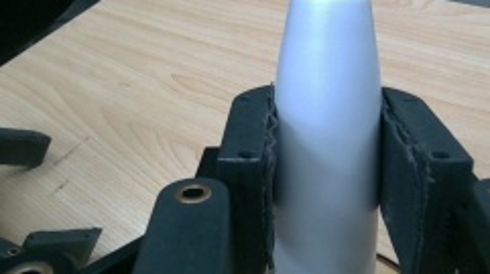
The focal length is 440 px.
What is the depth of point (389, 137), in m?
0.091
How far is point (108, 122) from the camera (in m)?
0.324
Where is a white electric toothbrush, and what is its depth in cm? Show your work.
Position in the image: (326, 88)
Edges: (275, 94), (381, 96)
Span in the image = sqrt((381 - 275)^2 + (96 - 94)^2) = 106 px
True span ≈ 2.2 cm
Depth = focal length * true span / span in the image = 440 * 2.2 / 106 = 9.1 cm
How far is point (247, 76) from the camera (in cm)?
34.5
